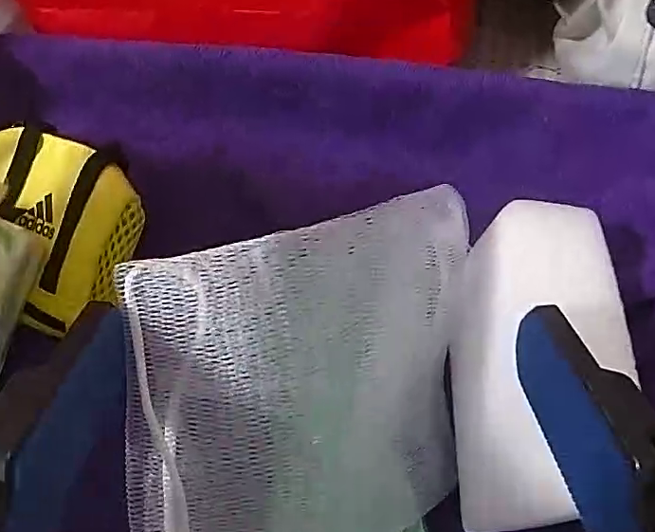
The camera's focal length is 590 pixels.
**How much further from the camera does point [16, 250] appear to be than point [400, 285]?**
About 50 millimeters.

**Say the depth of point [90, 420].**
About 93 millimeters.

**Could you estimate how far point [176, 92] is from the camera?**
About 241 millimeters.

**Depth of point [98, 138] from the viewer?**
About 259 millimeters.

